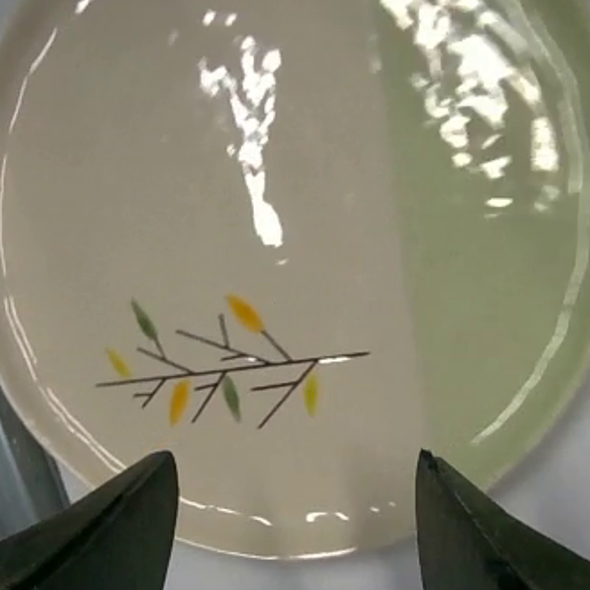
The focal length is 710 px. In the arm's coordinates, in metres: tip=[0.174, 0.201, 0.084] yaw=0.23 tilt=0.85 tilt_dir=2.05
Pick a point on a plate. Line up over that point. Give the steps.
Plate: pixel (297, 207)
Spot straight below the gripper: (368, 429)
Offset right in the picture ≈ -0.023 m
Offset up in the picture ≈ 0.068 m
Picture right, in the arm's axes = (cos(yaw), sin(yaw)) = (cos(0.23), sin(0.23)) = (0.974, 0.228)
Picture up, in the arm's axes = (-sin(yaw), cos(yaw)) = (-0.228, 0.974)
Move = offset right · picture right + offset up · picture up = -0.023 · (0.974, 0.228) + 0.068 · (-0.228, 0.974) = (-0.038, 0.061) m
Goal = tip + move = (0.174, 0.201) + (-0.038, 0.061) = (0.136, 0.262) m
Length of the move = √((-0.038)² + 0.061²) = 0.072 m
Already lined up (within 0.02 m)? 0.072 ≥ 0.02, so no
